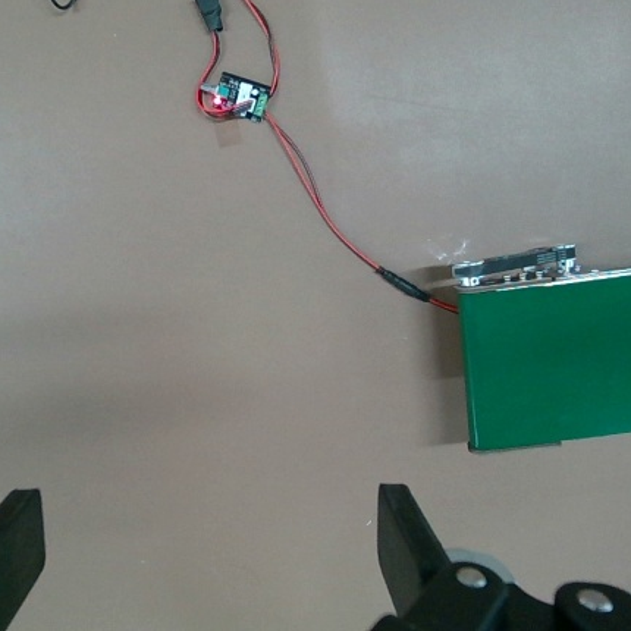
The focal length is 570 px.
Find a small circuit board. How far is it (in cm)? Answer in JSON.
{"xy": [234, 91], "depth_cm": 53.9}
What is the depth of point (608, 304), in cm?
50.0
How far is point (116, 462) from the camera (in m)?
0.607
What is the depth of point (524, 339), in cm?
50.8
